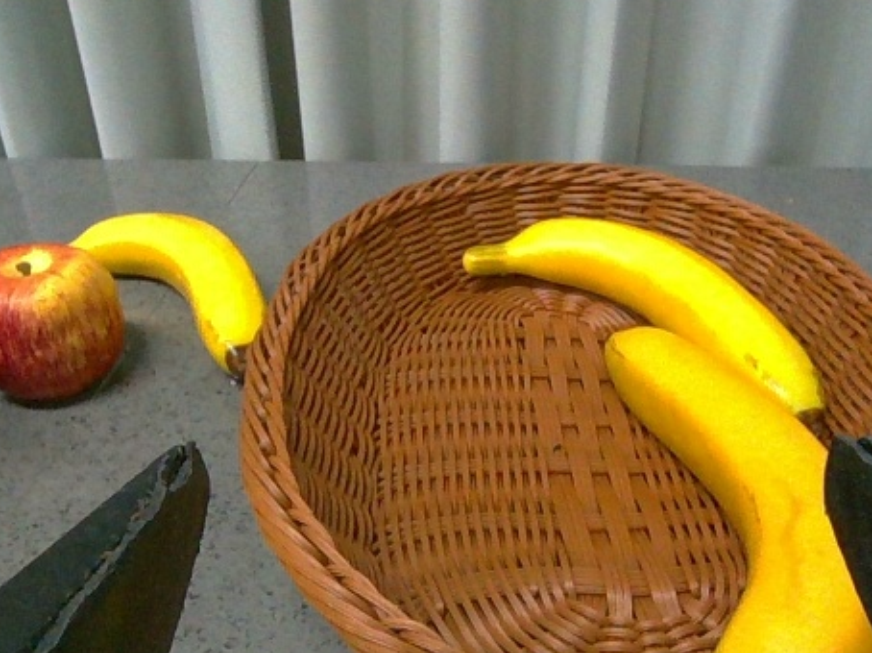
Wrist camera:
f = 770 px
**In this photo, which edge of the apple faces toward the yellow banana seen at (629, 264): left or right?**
Right

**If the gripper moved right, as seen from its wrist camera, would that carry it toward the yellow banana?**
Yes

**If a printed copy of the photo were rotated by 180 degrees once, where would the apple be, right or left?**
Right

